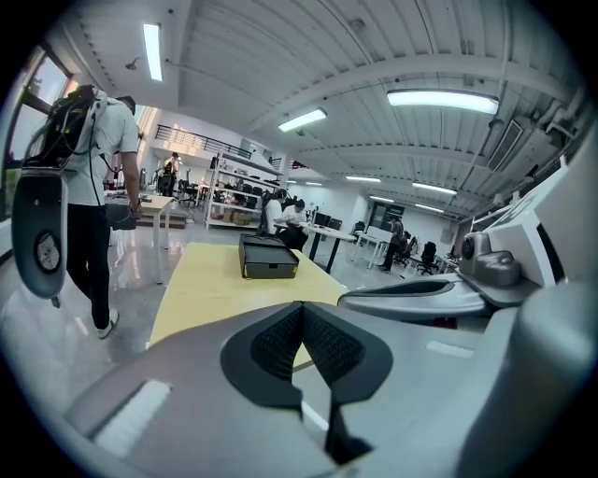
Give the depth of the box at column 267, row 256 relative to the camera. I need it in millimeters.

Looks like 899 millimeters.

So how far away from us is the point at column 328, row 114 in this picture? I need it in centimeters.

About 362.9 centimeters.

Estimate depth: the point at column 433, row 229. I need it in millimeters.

I'd estimate 7834 millimeters.

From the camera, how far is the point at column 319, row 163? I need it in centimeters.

812.4 centimeters from the camera.

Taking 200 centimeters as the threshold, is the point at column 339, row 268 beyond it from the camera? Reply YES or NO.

YES

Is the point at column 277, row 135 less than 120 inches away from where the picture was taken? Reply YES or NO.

NO

